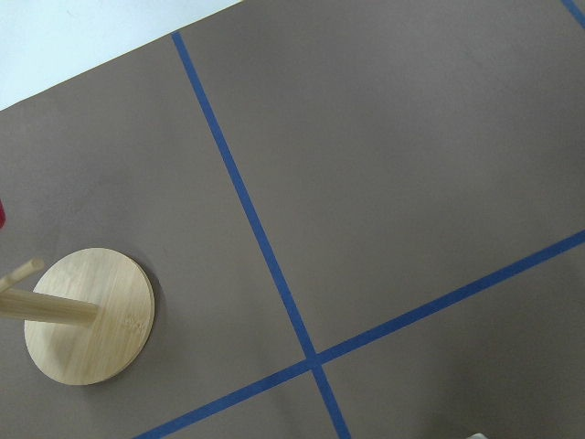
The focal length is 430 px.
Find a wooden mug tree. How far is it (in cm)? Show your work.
Position in the image: (88, 313)
Edges: (25, 328), (153, 303)
Span in the image = √((153 − 25)² + (328 − 303)²) = 130 px
True span ≈ 12.9 cm
Distance = focal length × true span ÷ span in the image = 430 × 12.9 ÷ 130 = 42.7 cm
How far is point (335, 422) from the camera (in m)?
0.367
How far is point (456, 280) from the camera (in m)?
0.389
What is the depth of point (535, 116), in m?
0.424
